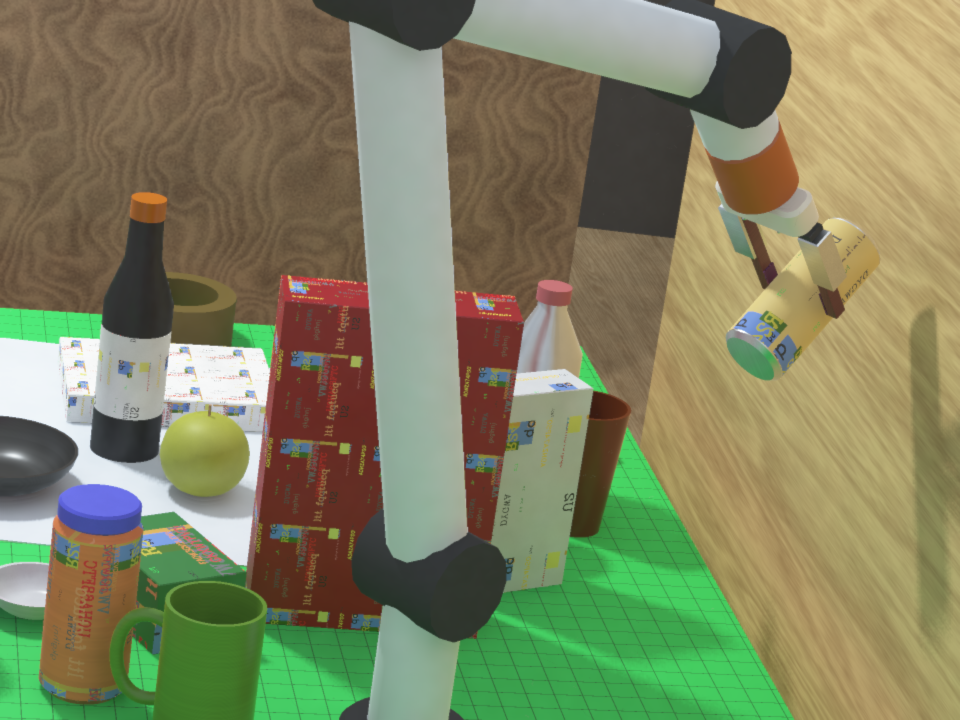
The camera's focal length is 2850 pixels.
[request] Distance of the can near [797, 306] from the lens in cm?
[reply] About 215 centimeters from the camera.
[request] Distance of the bottle near [134, 342] from the lens in cm?
[reply] About 242 centimeters from the camera.
[request] Distance of the surface at [634, 18] from the lens in cm?
[reply] About 189 centimeters from the camera.
